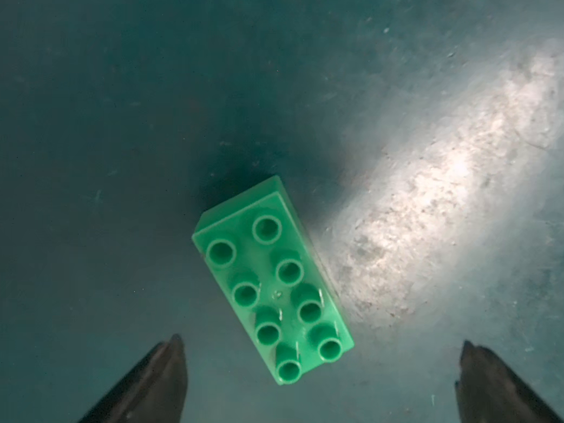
<question>The long green brick at (274,281), left of the hand or right of it?</question>
<answer>left</answer>
<question>From the fingertips, how far forward (along the gripper axis) is the long green brick at (274,281), in m? Round it.</question>
<answer>0.03 m</answer>
